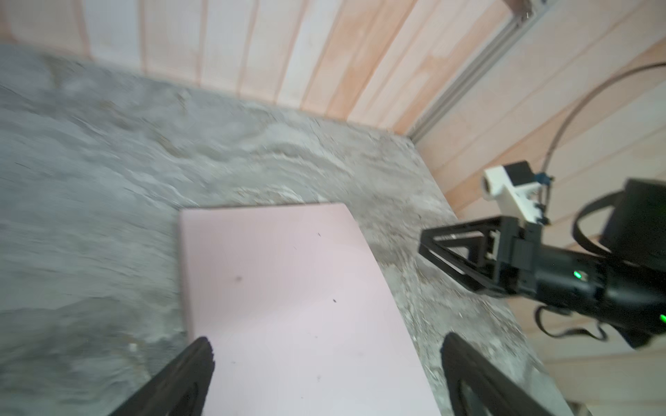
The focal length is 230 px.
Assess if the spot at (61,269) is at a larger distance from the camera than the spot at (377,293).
Nope

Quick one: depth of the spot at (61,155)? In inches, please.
9.7 in

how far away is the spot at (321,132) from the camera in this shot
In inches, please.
19.9 in

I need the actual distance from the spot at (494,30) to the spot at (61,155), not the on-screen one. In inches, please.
32.6 in

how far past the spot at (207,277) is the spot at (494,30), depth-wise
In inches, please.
11.9 in

